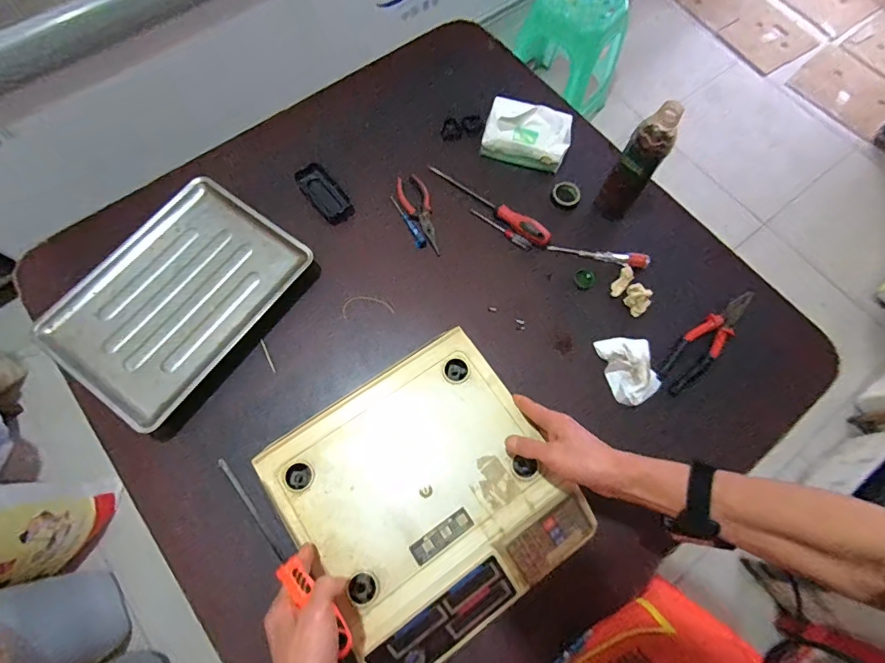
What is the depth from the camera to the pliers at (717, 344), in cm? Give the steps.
Edges: (752, 291), (666, 390)
Real size parallel to the image plane ~ 20.0 cm
Apparent size = sqrt((752 - 666)**2 + (390 - 291)**2) = 131 px
Focal length ~ 450 px
Distance from the camera = focal length * real size / apparent size = 450 * 20.0 / 131 = 68.7 cm
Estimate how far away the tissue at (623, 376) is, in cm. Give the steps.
Edges: (617, 337), (642, 403)
Real size parallel to the image plane ~ 10.7 cm
Apparent size = sqrt((642 - 617)**2 + (403 - 337)**2) = 71 px
Distance from the camera = focal length * real size / apparent size = 450 * 10.7 / 71 = 67.8 cm
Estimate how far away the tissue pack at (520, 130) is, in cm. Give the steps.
Edges: (485, 122), (570, 145)
Real size parallel to the image plane ~ 15.2 cm
Apparent size = sqrt((570 - 485)**2 + (145 - 122)**2) = 88 px
Distance from the camera = focal length * real size / apparent size = 450 * 15.2 / 88 = 77.7 cm
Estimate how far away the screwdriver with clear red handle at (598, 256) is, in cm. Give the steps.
Edges: (546, 249), (650, 262)
Real size parallel to the image plane ~ 17.4 cm
Apparent size = sqrt((650 - 546)**2 + (262 - 249)**2) = 105 px
Distance from the camera = focal length * real size / apparent size = 450 * 17.4 / 105 = 74.6 cm
